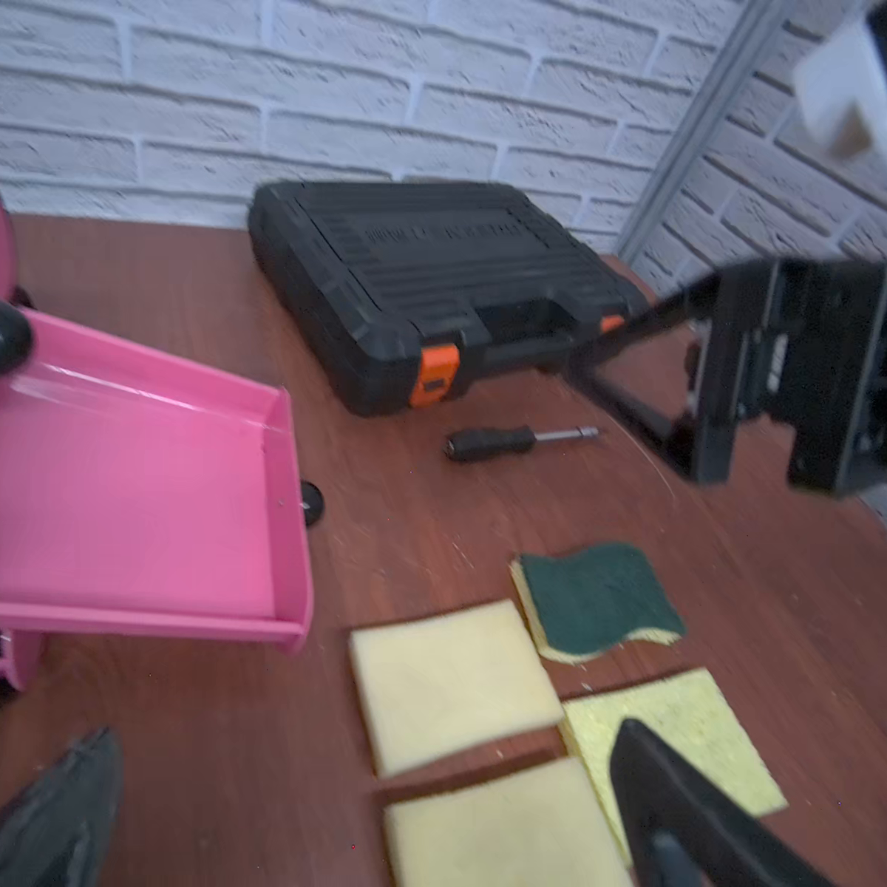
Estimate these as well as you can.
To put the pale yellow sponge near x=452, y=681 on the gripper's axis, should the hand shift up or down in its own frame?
Down.
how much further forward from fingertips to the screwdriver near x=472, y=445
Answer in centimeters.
31.6 cm.
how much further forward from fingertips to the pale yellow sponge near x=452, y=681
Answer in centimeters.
14.0 cm.
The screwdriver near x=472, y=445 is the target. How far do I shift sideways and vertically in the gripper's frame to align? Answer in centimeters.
8.6 cm to the right / 9.3 cm down.
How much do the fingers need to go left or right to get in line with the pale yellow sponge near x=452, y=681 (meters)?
0.048 m to the right.
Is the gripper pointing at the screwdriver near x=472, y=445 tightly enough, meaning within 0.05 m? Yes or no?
No.
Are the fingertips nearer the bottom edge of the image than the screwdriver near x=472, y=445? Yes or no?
Yes.
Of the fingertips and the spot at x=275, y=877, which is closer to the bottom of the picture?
The spot at x=275, y=877.
